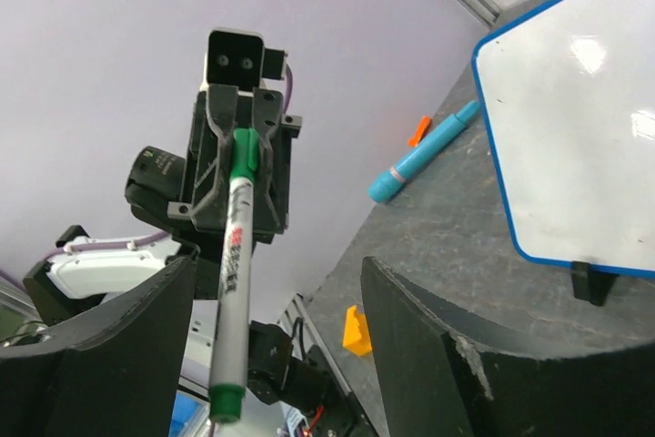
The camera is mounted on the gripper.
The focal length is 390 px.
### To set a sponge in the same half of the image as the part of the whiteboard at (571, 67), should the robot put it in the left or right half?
Right

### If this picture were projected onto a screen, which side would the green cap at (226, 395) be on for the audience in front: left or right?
Left

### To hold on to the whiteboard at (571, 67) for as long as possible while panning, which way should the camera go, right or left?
Right

